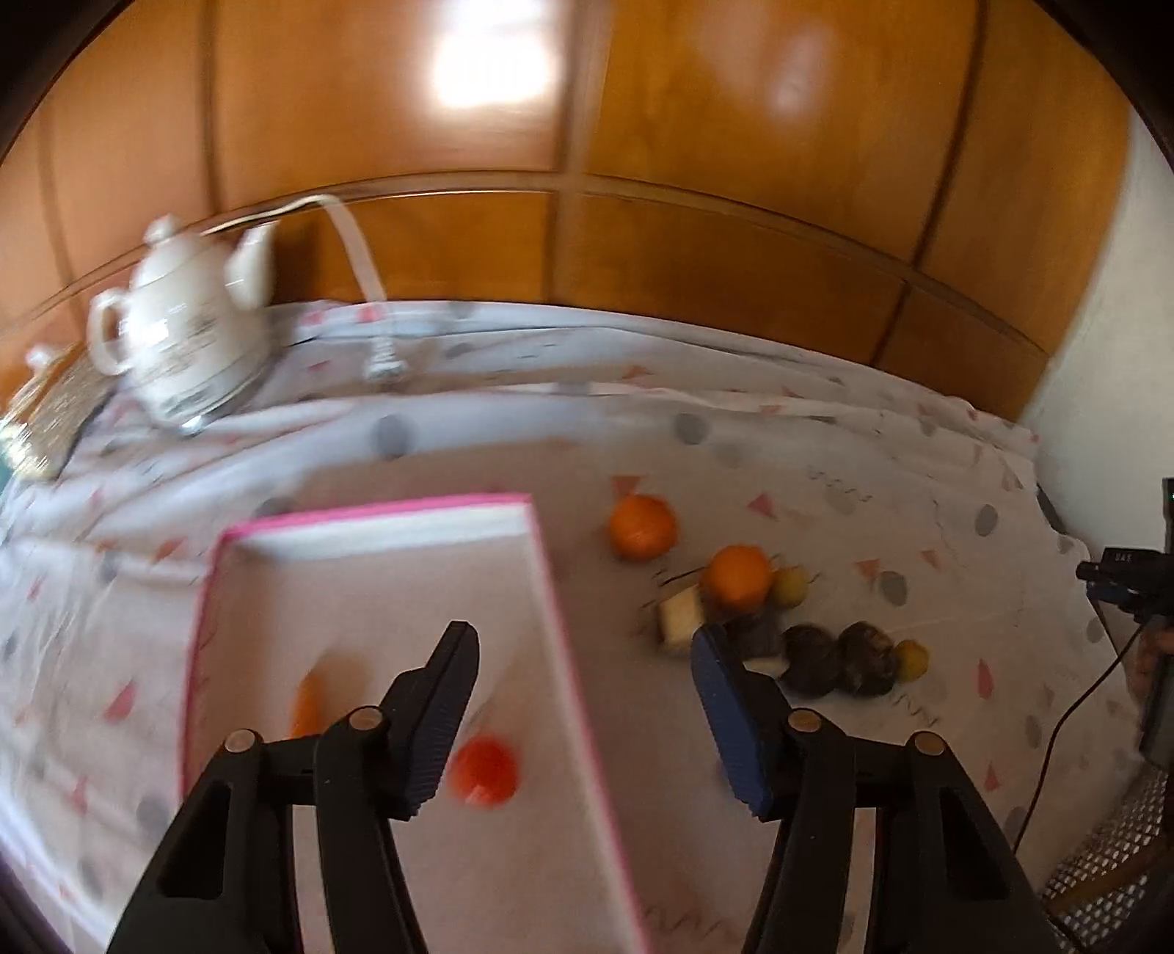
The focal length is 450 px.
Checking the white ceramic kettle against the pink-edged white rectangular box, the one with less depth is the pink-edged white rectangular box.
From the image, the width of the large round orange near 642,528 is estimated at 4 centimetres.
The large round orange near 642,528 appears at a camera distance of 25 centimetres.
